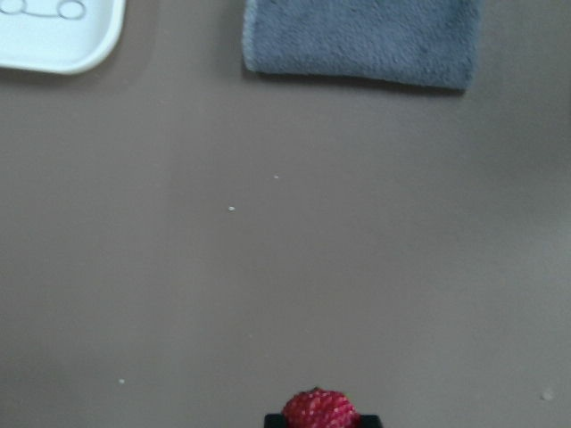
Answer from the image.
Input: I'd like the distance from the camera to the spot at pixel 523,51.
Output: 8 in, roughly.
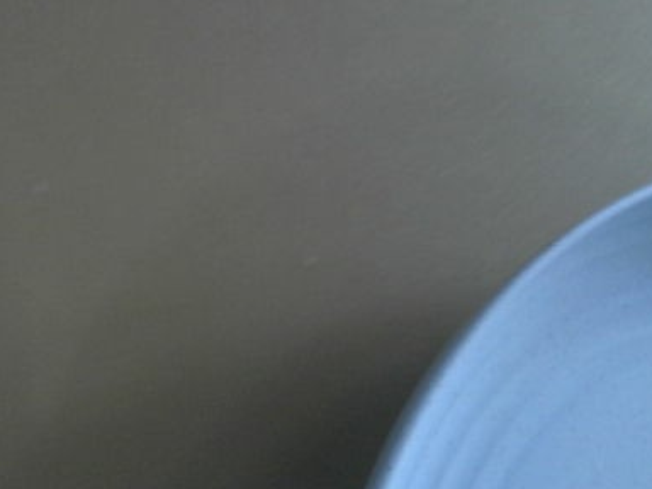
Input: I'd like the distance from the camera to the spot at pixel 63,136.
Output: 7 in, roughly.
